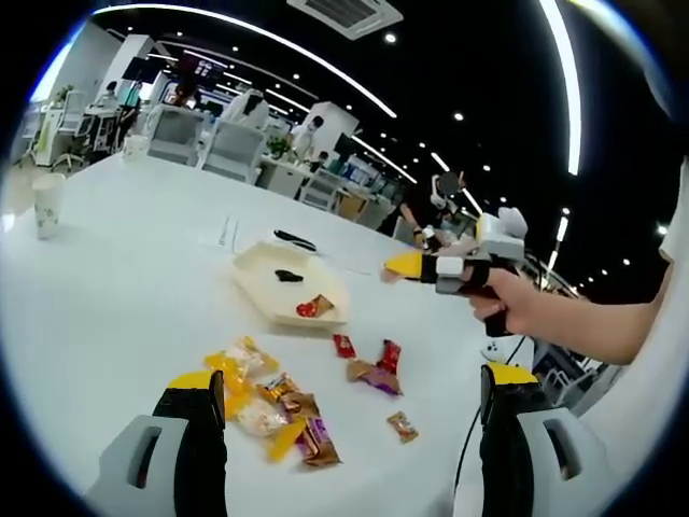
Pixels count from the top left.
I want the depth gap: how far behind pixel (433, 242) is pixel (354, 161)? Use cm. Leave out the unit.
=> 368.4
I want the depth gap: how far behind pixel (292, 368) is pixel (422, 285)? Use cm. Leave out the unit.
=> 61.2
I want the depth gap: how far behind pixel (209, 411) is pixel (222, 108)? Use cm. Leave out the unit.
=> 426.1
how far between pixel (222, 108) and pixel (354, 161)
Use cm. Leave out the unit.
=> 395.9
